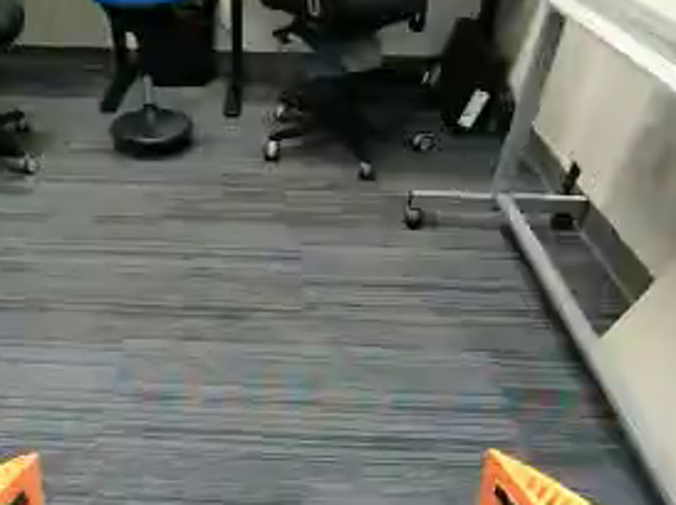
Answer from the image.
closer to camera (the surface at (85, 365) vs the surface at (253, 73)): The surface at (85, 365).
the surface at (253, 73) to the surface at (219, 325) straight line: 1.90 m.
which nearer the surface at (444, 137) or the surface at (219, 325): The surface at (219, 325).
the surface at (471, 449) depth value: 1.26 m.
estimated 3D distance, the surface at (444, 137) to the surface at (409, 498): 1.79 m.
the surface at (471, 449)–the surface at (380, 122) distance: 1.74 m.
